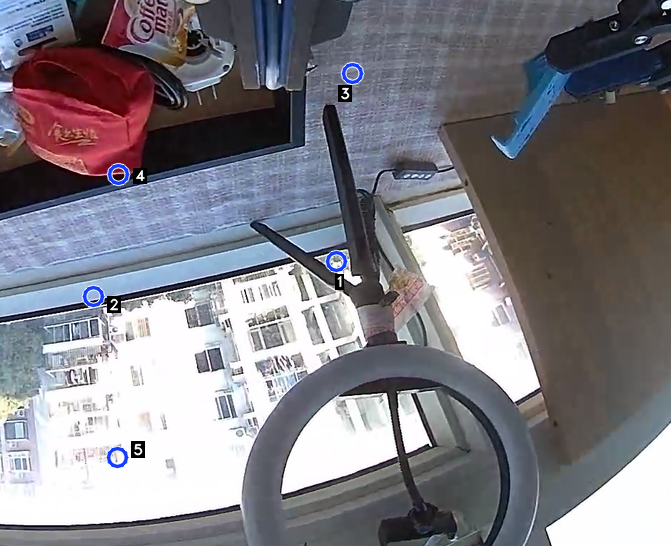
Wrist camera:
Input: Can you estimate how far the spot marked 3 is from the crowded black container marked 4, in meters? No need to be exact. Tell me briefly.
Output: Roughly 0.23 meters.
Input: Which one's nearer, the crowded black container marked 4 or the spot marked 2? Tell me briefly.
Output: Going with the crowded black container marked 4.
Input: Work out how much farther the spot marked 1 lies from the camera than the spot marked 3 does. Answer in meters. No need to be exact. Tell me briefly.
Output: Looks like 0.22 meters.
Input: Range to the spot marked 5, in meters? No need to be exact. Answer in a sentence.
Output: I'd say 0.45 meters.
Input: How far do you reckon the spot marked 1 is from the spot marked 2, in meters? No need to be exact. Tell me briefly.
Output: Roughly 0.34 meters in a straight line.
